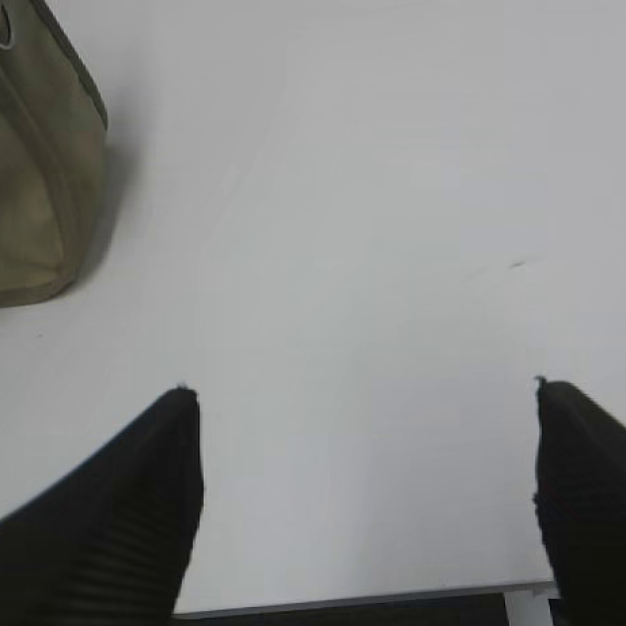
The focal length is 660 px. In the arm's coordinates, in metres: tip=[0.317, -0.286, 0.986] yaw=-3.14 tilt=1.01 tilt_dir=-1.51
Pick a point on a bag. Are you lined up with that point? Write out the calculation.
Bag: at (22, 109)
Going straight down, the gripper lands at: (406, 612)
Gap right in the image ≈ -0.181 m
Gap up in the image ≈ 0.224 m
Image right, in the arm's axes = (cos(yaw), sin(yaw)) = (cos(-3.14), sin(-3.14)) = (-1.000, -0.002)
Image up, in the arm's axes = (-sin(yaw), cos(yaw)) = (0.002, -1.000)
Move = gap right * image right + gap up * image up = -0.181 * (-1.000, -0.002) + 0.224 * (0.002, -1.000) = (0.181, -0.224) m
New position = tip + move = (0.317, -0.286) + (0.181, -0.224) = (0.498, -0.510) m
Length of the move = sqrt(0.181^2 + (-0.224)^2) = 0.288 m
Lined up (within 0.02 m)? 0.288 >= 0.02, so no
